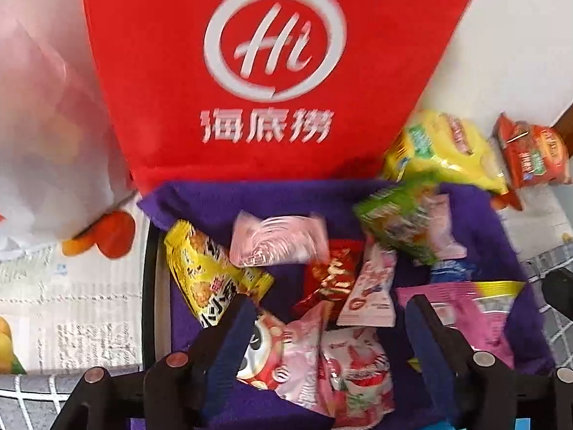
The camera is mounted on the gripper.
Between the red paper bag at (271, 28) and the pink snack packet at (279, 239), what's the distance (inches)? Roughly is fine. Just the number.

6

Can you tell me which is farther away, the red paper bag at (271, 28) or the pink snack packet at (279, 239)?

pink snack packet

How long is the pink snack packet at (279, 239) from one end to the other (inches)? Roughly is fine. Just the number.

3

